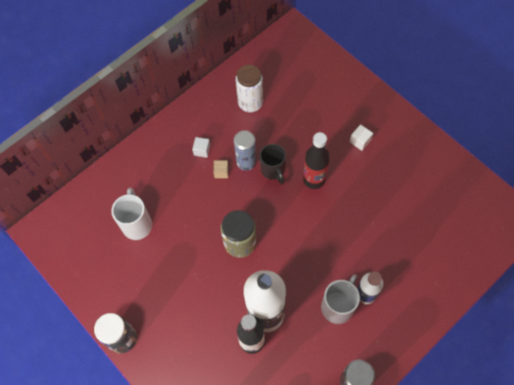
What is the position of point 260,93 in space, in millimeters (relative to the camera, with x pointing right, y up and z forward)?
(10, 269, 1699)

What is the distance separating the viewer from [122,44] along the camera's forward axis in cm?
281.8

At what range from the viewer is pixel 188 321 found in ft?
5.04

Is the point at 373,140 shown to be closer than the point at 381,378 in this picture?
No

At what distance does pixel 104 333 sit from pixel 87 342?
0.98 meters

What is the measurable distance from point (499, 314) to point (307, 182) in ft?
3.64

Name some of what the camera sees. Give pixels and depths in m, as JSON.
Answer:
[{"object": "bottle", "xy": [266, 298], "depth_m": 1.283}, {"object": "mug", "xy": [340, 301], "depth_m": 1.541}]

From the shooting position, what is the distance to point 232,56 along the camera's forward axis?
1840 mm

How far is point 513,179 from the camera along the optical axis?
8.231ft

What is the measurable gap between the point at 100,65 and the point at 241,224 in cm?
157.8

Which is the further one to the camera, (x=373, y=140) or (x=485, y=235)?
(x=373, y=140)

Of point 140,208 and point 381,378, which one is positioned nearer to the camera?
point 381,378

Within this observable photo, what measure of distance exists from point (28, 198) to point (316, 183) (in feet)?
2.45

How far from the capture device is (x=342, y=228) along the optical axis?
5.314 ft

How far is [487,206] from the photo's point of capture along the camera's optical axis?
5.359 feet

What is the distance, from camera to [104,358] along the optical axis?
227.2 centimetres

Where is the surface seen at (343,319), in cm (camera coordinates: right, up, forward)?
(20.4, -30.1, 148.3)

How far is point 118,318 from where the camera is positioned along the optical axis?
1.40 meters
